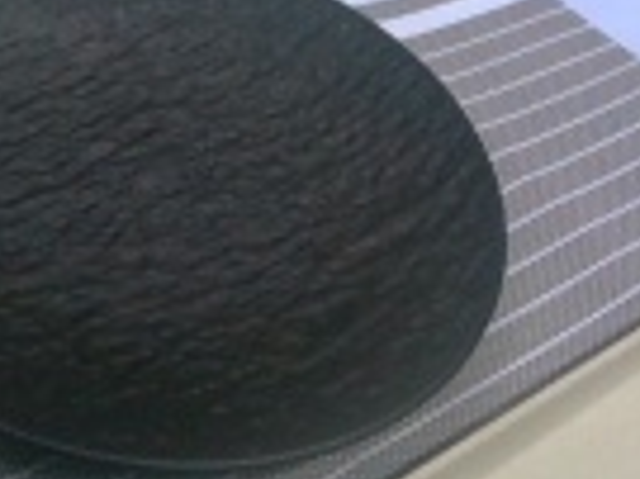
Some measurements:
Relative to the camera, pixel (x=26, y=301) sits at a depth of 26 centimetres.
Compared with pixel (x=210, y=410), pixel (x=438, y=315) is farther from the lens by 4 centimetres.
Going straight from pixel (x=210, y=410) to pixel (x=490, y=73) covers 21 centimetres.
Of the two, pixel (x=490, y=73) and pixel (x=163, y=320), the farther is pixel (x=490, y=73).
The estimated depth of pixel (x=576, y=358) from the camera is 31 centimetres.
The range from the camera to pixel (x=192, y=367) is 26 centimetres.
